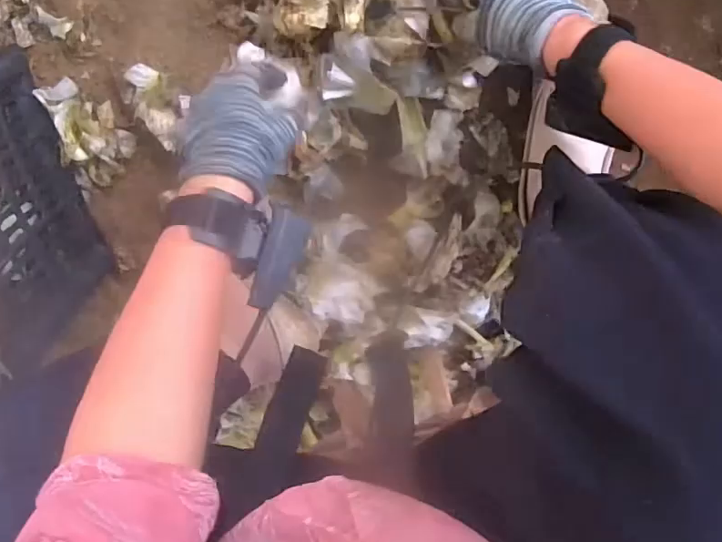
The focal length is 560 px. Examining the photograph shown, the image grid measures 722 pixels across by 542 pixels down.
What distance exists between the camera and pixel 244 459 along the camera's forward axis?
51.7cm

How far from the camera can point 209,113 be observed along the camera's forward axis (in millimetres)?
366

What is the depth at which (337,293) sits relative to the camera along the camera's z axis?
537 mm

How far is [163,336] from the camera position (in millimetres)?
305

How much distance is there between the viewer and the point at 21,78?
1.627 feet

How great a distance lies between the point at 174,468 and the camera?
0.290 m

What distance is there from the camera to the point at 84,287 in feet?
1.975
